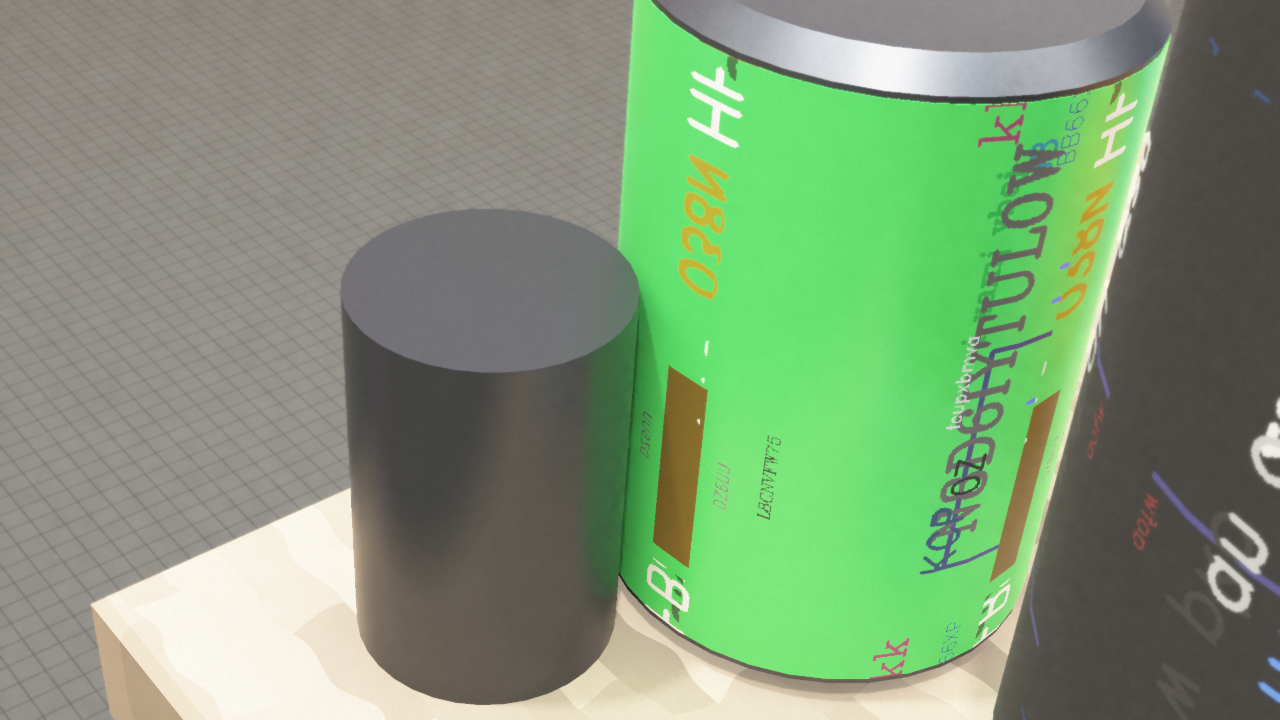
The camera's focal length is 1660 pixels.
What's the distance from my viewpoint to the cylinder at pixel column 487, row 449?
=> roughly 22.9 centimetres
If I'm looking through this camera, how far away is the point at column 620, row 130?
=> roughly 217.9 centimetres
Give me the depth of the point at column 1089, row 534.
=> roughly 16.2 centimetres
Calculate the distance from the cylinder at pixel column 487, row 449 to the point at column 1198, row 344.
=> roughly 11.3 centimetres
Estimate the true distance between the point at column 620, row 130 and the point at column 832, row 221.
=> roughly 198.6 centimetres
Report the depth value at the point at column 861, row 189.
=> roughly 21.0 centimetres
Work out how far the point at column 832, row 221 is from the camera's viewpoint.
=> roughly 21.4 centimetres
